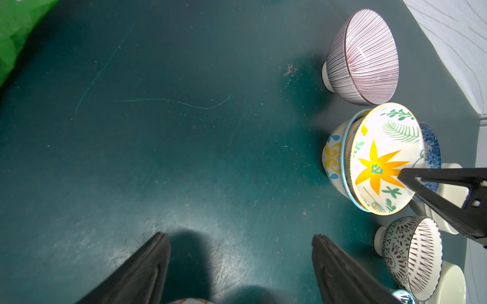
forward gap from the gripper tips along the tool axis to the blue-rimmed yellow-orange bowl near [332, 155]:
11.3 cm.
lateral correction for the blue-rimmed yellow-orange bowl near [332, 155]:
Right by 10.7 cm.
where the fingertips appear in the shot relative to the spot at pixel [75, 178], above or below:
Below.
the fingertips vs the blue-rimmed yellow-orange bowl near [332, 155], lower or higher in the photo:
Lower.
